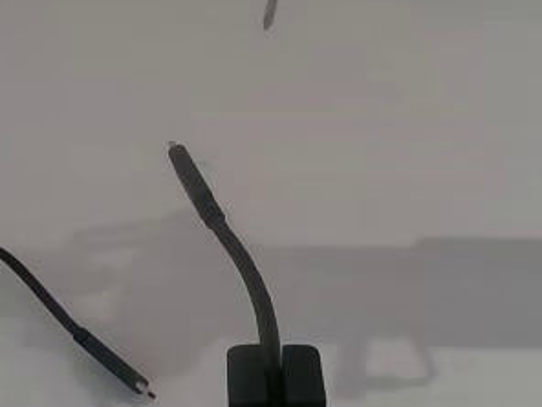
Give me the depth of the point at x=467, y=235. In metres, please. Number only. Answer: 0.343
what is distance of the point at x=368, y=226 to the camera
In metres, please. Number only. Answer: 0.351
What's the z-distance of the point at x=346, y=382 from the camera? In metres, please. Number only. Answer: 0.277
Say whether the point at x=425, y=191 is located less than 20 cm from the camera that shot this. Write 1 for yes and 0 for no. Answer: 0
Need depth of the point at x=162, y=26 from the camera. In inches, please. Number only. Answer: 21.4
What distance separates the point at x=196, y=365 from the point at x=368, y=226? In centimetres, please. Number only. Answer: 11.4
